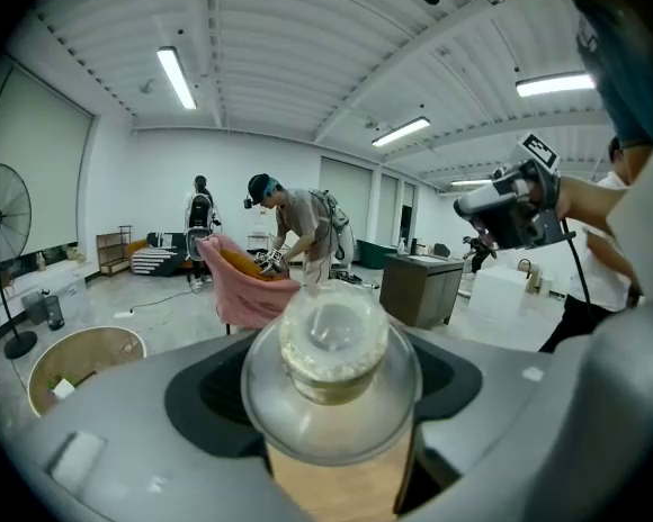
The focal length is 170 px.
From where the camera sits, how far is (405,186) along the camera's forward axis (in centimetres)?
503.1

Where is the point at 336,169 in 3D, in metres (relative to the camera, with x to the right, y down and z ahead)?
(0.233, -2.334, 3.955)

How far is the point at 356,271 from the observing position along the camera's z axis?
384.9cm

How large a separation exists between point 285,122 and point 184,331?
12.178 ft

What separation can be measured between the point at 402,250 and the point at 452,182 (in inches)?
188.50

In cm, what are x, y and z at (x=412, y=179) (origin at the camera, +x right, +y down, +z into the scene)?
(289.2, -273.1, 493.8)

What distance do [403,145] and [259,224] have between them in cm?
367.1

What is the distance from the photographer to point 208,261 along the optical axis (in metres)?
0.934

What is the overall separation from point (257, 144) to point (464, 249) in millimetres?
7232

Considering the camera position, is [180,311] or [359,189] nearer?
[180,311]

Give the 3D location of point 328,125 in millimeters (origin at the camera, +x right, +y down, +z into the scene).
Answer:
(14, -2452, 2543)

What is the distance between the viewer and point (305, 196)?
3.947 ft

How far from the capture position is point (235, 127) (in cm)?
254.7

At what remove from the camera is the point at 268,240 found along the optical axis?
316.9cm

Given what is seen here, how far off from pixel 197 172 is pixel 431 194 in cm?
712.0

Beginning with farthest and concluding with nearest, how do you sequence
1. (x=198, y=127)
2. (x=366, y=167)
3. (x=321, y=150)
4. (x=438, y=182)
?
1. (x=438, y=182)
2. (x=366, y=167)
3. (x=321, y=150)
4. (x=198, y=127)

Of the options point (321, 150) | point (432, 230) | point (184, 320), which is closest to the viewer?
point (184, 320)

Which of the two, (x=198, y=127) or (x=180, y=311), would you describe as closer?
(x=180, y=311)

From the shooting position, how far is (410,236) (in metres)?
5.498

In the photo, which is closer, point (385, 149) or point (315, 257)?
point (315, 257)

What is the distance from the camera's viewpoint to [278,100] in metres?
2.034

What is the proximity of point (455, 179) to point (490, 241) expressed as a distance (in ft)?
20.407

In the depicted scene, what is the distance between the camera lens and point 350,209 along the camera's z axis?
440.8 cm
